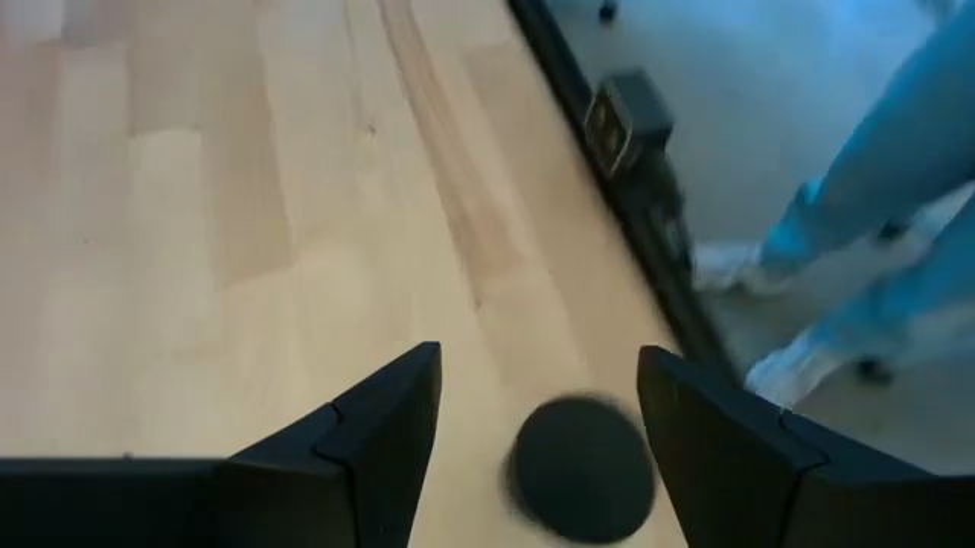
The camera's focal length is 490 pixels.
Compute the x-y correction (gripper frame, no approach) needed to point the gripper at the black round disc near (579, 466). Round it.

right: 0.02 m, down: 0.05 m

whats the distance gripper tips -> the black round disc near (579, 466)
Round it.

0.06 m

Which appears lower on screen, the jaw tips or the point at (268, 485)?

the point at (268, 485)

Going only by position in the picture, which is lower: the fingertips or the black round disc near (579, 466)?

the black round disc near (579, 466)

